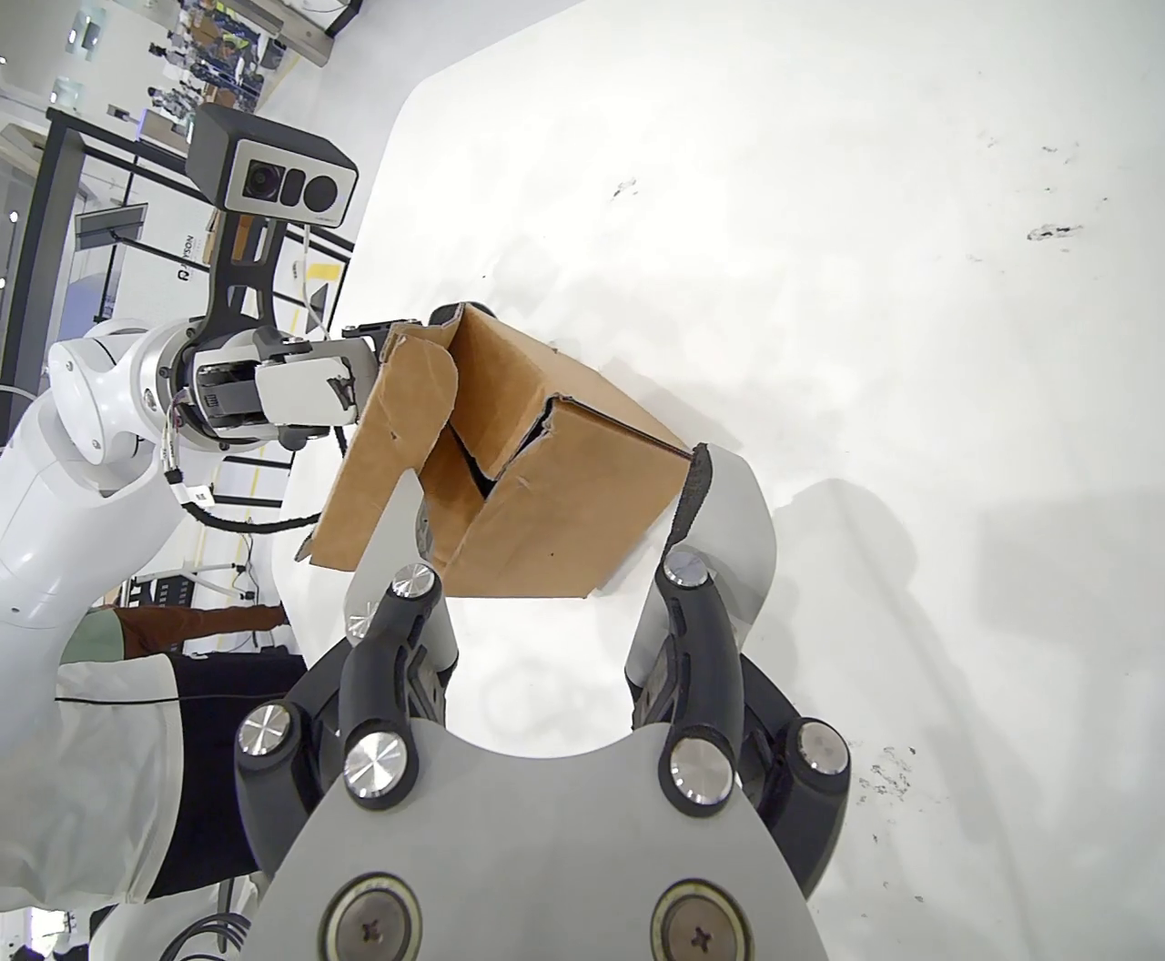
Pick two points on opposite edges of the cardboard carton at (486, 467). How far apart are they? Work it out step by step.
True size ~ 11.5 cm
Edge pixels: (361, 421), (648, 527)
Apparent size = sqrt((648 - 361)**2 + (527 - 421)**2) = 306 px
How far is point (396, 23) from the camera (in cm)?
244.9
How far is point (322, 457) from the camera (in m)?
0.48
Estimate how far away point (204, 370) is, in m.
0.18
